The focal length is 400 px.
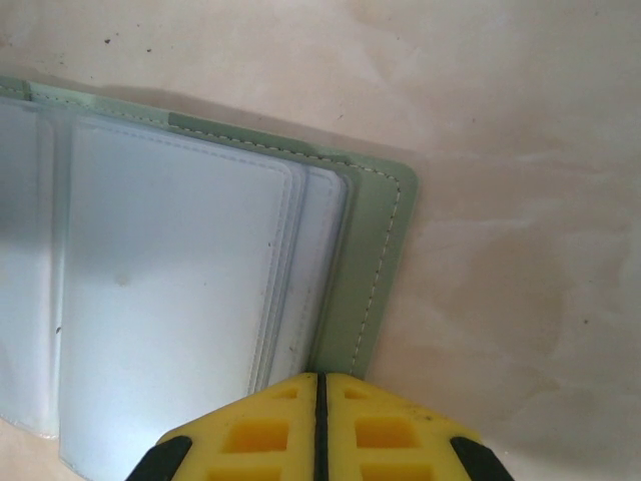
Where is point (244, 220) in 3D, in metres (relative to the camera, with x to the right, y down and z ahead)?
(-0.016, -0.005, 0.084)

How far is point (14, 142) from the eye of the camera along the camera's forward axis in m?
0.098

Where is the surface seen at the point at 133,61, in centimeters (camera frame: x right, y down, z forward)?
(-4.6, -4.5, 9.5)

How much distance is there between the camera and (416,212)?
0.271 feet

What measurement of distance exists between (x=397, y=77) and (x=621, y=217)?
0.163 ft

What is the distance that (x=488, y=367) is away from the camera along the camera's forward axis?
84 mm

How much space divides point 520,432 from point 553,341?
0.87 inches

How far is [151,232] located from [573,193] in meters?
0.088

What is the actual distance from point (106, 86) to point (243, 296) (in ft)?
0.210

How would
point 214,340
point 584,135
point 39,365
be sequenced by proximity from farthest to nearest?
1. point 39,365
2. point 214,340
3. point 584,135

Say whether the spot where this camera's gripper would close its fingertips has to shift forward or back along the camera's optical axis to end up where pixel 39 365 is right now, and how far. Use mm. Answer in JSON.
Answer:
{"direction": "forward", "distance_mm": 19}

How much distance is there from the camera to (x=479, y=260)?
0.264ft

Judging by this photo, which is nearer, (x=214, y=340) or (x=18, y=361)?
(x=214, y=340)

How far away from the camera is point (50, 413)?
0.117 metres

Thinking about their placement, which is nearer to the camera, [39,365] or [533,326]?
[533,326]

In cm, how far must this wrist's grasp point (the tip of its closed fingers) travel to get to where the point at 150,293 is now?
4.8

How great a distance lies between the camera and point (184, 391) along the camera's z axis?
0.318 feet

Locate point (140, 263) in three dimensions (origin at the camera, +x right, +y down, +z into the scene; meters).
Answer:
(-0.043, 0.004, 0.093)

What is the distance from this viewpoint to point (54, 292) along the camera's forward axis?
0.105 meters

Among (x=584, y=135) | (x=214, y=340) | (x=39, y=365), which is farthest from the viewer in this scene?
(x=39, y=365)

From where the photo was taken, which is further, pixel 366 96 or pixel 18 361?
pixel 18 361

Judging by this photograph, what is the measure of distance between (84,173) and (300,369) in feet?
0.224

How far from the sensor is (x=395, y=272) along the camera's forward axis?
0.086m

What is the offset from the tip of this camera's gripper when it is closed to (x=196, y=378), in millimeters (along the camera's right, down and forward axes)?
(-31, -3, 2)

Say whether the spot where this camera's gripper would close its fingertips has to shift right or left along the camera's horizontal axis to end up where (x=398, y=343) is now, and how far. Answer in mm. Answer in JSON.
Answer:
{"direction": "right", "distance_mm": 17}

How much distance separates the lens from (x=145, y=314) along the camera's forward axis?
3.77 inches

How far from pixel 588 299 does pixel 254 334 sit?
69 millimetres
